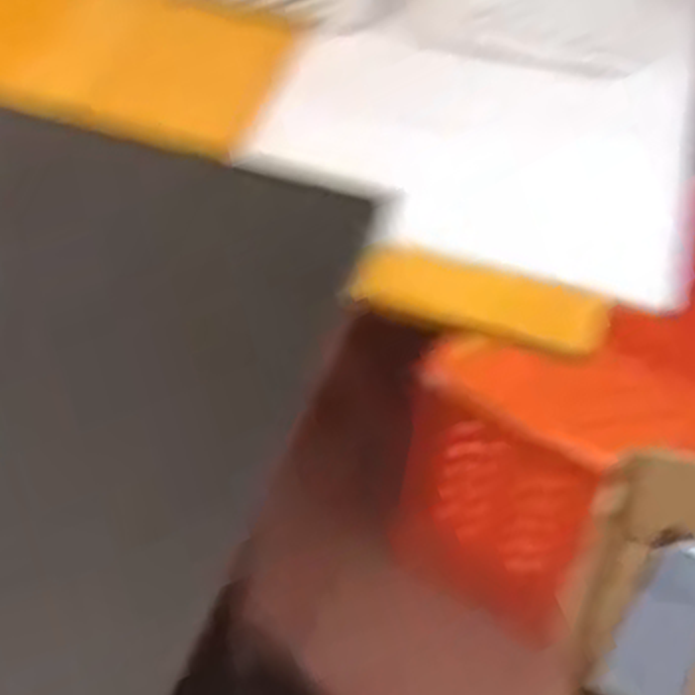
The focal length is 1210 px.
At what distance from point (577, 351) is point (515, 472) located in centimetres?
21.5

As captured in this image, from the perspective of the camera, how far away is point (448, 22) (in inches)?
38.57

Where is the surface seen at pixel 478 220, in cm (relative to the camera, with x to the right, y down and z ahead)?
(9.7, -9.4, 89.5)

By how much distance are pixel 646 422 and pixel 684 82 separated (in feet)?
1.793

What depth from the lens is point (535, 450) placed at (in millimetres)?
961

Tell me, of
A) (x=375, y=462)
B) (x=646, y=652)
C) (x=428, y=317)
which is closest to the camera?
(x=646, y=652)

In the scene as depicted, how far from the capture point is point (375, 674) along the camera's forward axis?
1.125 meters

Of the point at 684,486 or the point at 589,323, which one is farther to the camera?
the point at 684,486

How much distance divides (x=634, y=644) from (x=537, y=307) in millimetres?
216

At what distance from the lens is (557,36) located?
956mm

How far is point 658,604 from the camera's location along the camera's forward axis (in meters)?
0.765

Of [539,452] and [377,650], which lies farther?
[377,650]

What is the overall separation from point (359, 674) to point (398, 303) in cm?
45.3

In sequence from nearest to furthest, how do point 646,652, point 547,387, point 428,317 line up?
point 646,652, point 428,317, point 547,387

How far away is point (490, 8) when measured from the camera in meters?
0.965

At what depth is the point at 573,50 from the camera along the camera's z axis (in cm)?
95.6

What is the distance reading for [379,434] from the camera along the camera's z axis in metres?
1.093

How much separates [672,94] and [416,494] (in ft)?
1.458

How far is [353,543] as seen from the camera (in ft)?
3.689

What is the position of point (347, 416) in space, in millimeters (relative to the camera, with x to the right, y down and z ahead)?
(0, 62, 1095)

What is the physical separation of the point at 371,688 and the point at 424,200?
1.554 ft

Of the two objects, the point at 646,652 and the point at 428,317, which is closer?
the point at 646,652

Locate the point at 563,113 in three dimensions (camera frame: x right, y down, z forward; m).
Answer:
(0.154, -0.167, 0.849)
